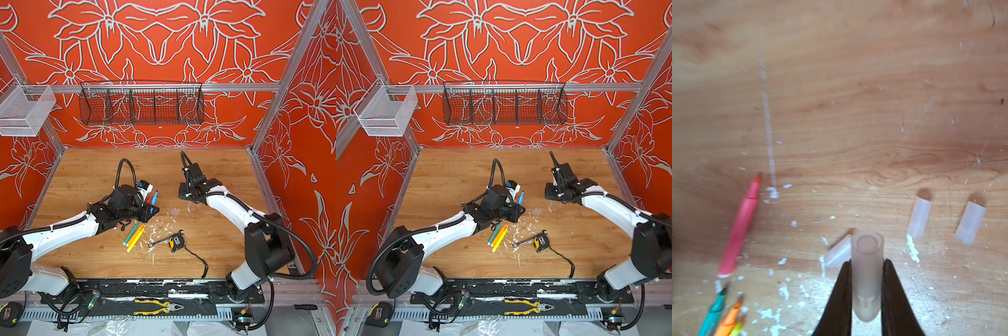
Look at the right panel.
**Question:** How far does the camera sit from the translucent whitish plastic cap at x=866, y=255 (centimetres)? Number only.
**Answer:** 8.7

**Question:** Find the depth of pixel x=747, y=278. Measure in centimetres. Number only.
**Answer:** 26.0

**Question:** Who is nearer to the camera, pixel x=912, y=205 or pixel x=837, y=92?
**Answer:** pixel x=912, y=205

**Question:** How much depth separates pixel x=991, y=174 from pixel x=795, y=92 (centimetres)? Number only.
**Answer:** 8.7

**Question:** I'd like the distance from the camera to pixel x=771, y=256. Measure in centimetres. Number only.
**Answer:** 24.9

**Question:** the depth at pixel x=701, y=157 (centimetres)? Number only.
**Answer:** 30.0

